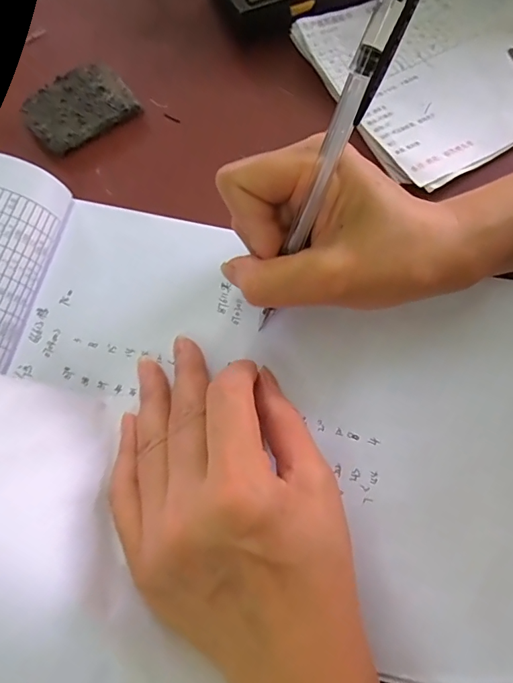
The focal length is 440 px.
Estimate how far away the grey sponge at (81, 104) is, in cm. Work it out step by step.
Edge pixels: (30, 132), (123, 81)
Physical size ~ 6.9 cm
Apparent size = sqrt((123 - 30)**2 + (132 - 81)**2) = 106 px
Distance from the camera = focal length * physical size / apparent size = 440 * 6.9 / 106 = 28.6 cm
